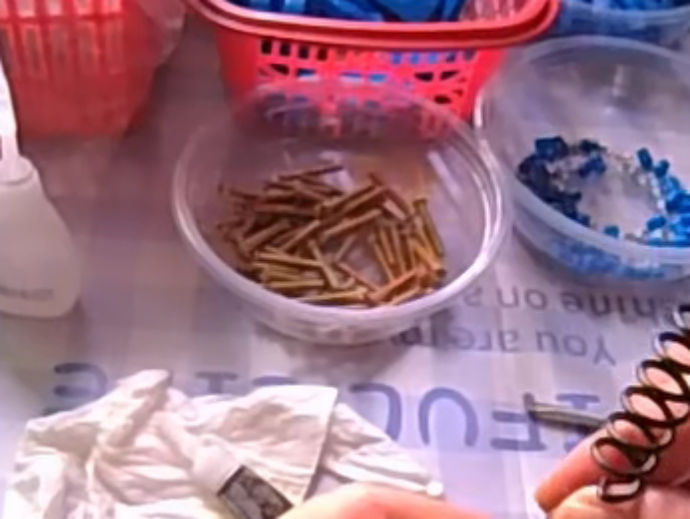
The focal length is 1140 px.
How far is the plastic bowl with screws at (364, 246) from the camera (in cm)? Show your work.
Endpoints: (171, 212), (507, 212)
True span ~ 12.6 cm
Span in the image = 507 - 171 = 336 px
Depth = focal length * true span / span in the image = 1140 * 12.6 / 336 = 42.8 cm
